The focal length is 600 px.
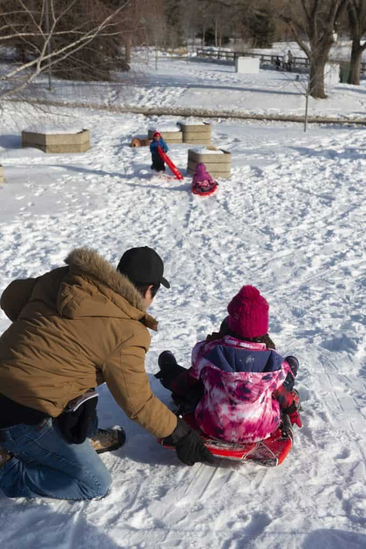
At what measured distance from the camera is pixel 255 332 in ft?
9.92

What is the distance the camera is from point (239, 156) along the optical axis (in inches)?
477

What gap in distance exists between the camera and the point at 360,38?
2595 cm

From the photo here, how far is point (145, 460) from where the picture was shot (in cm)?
327

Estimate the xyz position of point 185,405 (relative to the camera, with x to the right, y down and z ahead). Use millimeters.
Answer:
(17, 768, 3520)

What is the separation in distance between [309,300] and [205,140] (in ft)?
27.0

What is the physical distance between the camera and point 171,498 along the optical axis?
2.95 m

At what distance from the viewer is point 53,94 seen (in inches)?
776

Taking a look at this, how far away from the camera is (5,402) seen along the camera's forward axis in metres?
2.64

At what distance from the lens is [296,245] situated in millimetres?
7855

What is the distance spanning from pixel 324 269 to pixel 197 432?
4.41m

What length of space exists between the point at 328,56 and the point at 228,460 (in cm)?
2261

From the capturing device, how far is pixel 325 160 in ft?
38.0

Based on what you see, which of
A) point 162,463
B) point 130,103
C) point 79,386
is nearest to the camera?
point 79,386

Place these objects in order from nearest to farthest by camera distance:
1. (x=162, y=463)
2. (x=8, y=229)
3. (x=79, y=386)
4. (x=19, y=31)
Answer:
(x=79, y=386) → (x=162, y=463) → (x=8, y=229) → (x=19, y=31)

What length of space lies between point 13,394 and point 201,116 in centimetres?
1715

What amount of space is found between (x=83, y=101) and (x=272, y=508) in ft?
62.2

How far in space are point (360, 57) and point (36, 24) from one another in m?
21.5

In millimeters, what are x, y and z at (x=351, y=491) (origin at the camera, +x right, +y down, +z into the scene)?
(843, 1084, 3002)

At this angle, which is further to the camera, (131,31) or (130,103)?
(130,103)

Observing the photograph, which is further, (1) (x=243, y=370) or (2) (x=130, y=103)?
(2) (x=130, y=103)

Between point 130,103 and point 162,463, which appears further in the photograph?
point 130,103

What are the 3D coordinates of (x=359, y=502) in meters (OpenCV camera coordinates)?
(0.85, 1.10, 2.91)
